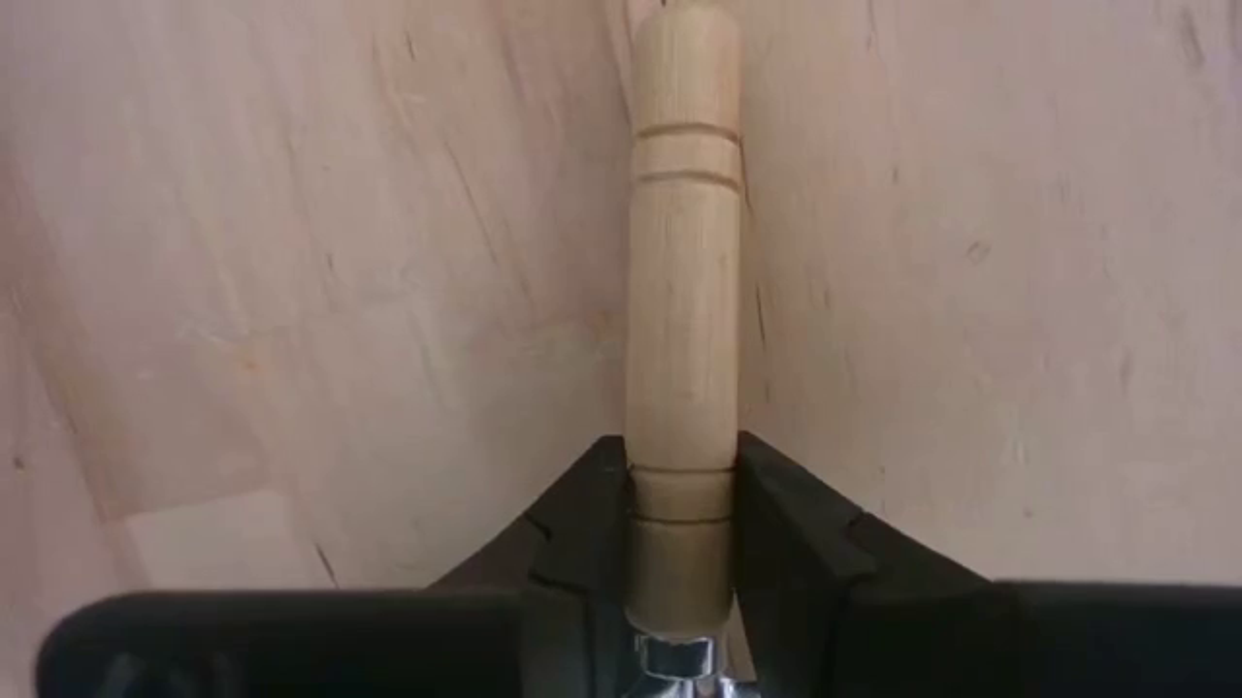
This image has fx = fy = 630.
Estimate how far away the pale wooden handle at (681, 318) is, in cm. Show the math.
True span ≈ 1.7 cm
Edges: (630, 318), (737, 320)
Span in the image = sqrt((737 - 630)^2 + (320 - 318)^2) = 107 px
Distance from the camera = focal length * true span / span in the image = 630 * 1.7 / 107 = 10.0 cm
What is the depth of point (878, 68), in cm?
10.6
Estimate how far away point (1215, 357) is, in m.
0.108
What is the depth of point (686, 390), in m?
0.095
